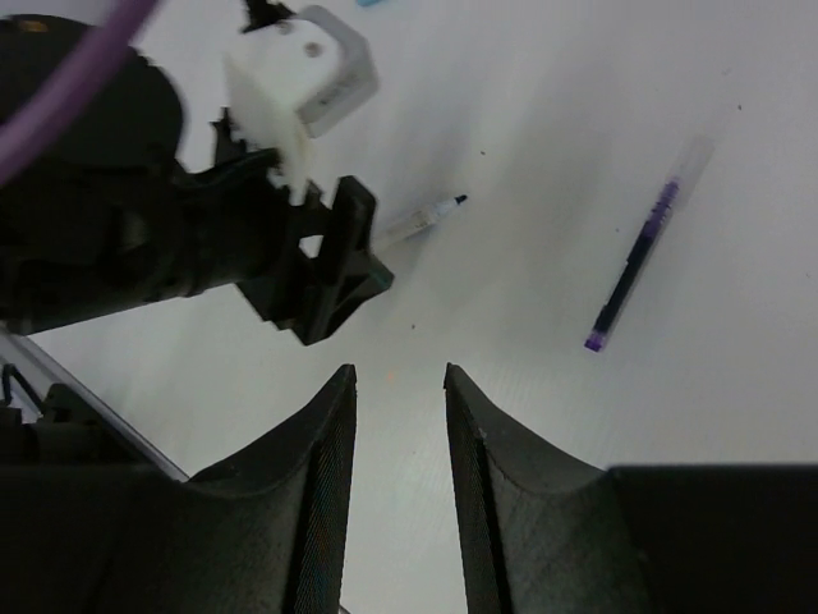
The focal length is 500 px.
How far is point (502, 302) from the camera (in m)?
0.341
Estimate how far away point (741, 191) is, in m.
0.286
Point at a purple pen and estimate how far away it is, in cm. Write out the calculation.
Location: (685, 173)
Endpoints: (588, 347), (705, 138)
Span in pixels = √((705 - 588)² + (347 - 138)²) = 240 px
True span ≈ 14.4 cm
Distance from the camera = focal length × true span / span in pixels = 500 × 14.4 / 240 = 30.0 cm
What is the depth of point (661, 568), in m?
0.032
